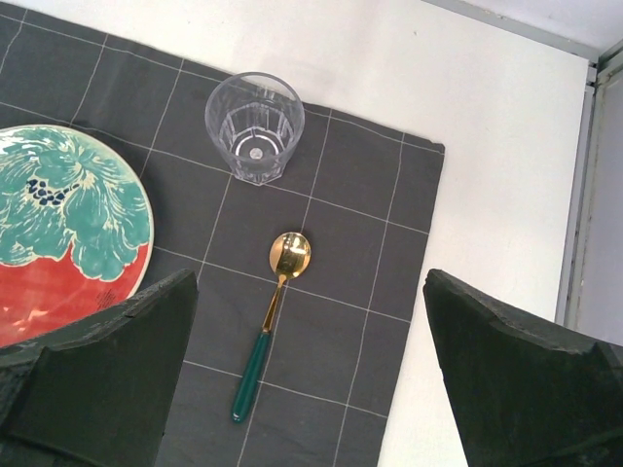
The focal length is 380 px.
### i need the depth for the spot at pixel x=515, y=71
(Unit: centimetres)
47.7

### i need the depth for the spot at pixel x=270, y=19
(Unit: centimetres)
44.6

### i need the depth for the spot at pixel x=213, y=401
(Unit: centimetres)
35.6

